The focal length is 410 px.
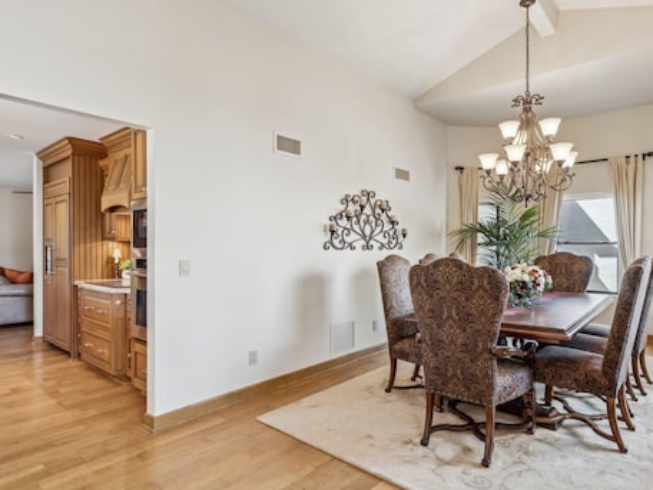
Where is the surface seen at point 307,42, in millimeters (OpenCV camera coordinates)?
(-152, -1875, 3929)

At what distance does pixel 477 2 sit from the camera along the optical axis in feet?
11.9

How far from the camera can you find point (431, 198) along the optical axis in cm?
557

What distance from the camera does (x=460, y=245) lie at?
5539 mm

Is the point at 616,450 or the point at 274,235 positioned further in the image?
the point at 274,235

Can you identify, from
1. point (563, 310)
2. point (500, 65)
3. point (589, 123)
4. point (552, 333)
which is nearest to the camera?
point (552, 333)

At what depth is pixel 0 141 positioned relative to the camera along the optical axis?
545cm

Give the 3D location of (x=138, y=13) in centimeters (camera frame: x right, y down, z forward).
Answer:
(-121, -151, 291)

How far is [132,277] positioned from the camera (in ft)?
12.1

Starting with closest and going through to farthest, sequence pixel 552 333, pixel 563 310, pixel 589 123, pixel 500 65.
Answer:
pixel 552 333 < pixel 563 310 < pixel 500 65 < pixel 589 123

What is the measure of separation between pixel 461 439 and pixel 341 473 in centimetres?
82

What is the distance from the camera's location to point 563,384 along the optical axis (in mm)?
2377

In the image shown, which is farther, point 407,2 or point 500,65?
point 500,65

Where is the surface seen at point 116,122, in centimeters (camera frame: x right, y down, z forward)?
(-130, -77, 281)

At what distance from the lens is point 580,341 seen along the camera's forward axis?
9.92 ft

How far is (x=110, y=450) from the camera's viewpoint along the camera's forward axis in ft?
8.60

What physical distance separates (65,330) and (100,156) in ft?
6.80

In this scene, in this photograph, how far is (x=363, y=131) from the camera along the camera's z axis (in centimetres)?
453

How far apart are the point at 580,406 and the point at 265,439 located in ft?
7.77

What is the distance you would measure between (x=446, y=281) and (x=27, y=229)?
10.4 metres

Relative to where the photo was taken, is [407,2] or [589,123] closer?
[407,2]

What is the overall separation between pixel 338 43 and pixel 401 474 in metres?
3.68

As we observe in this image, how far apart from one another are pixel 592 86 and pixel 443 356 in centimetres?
378
